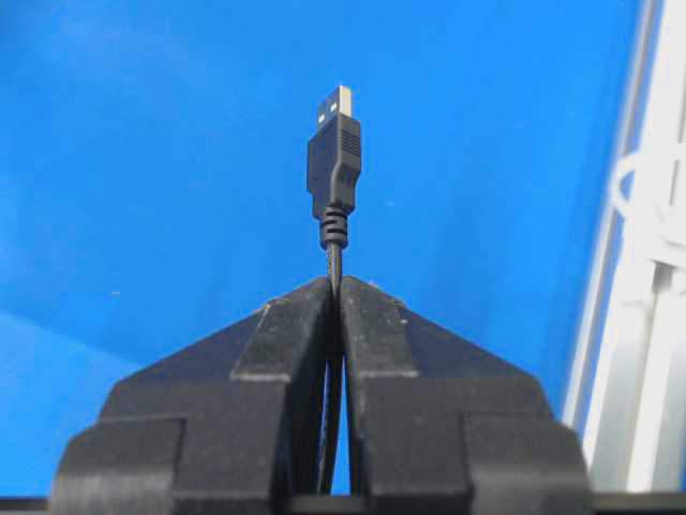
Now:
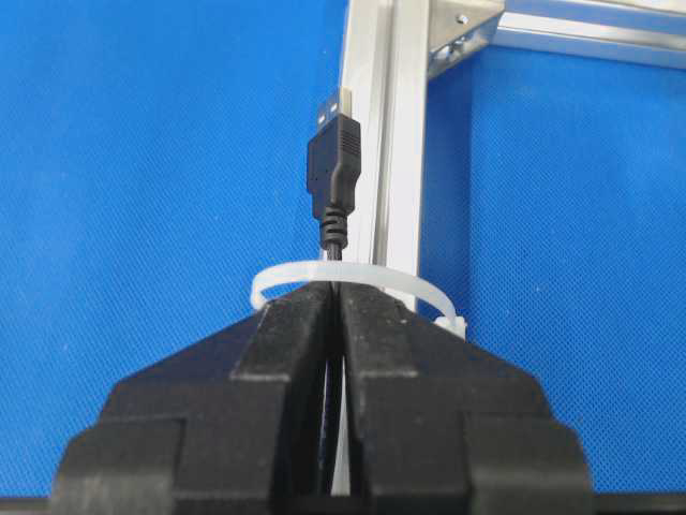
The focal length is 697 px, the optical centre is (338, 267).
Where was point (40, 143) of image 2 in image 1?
[370, 25]
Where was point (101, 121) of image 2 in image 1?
[423, 16]
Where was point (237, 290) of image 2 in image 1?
[532, 179]
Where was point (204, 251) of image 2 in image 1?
[506, 142]
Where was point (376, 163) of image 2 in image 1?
[681, 91]
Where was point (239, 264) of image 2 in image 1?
[535, 158]
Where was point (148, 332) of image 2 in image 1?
[455, 198]
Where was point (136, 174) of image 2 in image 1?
[451, 66]
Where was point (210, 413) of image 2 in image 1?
on the gripper
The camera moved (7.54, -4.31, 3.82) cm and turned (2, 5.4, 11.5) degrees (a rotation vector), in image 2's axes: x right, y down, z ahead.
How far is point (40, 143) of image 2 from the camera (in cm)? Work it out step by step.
Match in image 1: (370, 25)
Lens distortion: small
With the camera's turn undone = (370, 25) rotated by (-2, -5.4, -11.5) degrees = (259, 56)
Shift in x = 259 − 40 = 219 px
Pixels from centre = 259 − 338 = -79 px
Depth = (focal length × move right − pixels from centre × move ahead) ÷ shift = (697 × 7.54 − (-79) × 3.82) ÷ 219 = (5255.38 − (-301.78)) ÷ 219 = 5557.16 ÷ 219 = 25.4 cm
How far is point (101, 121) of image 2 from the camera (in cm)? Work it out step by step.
Match in image 1: (423, 16)
Lens distortion: small
With the camera's turn undone = (423, 16) rotated by (-2, -5.4, -11.5) degrees = (308, 39)
Shift in x = 308 − 101 = 207 px
Pixels from centre = 308 − 338 = -30 px
Depth = (focal length × move right − pixels from centre × move ahead) ÷ shift = (697 × 7.54 − (-30) × 3.82) ÷ 207 = (5255.38 − (-114.6)) ÷ 207 = 5369.98 ÷ 207 = 25.9 cm
